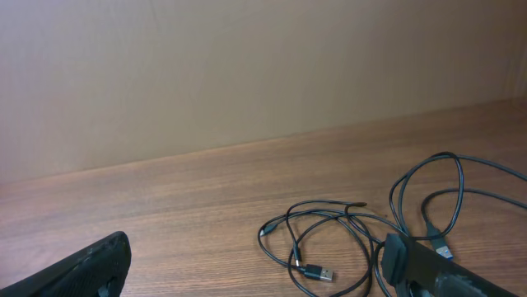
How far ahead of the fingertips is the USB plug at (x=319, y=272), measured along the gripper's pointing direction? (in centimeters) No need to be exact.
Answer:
~13 cm
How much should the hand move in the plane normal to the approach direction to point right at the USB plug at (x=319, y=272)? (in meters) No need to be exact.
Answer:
Right: 0.06 m / down: 0.17 m
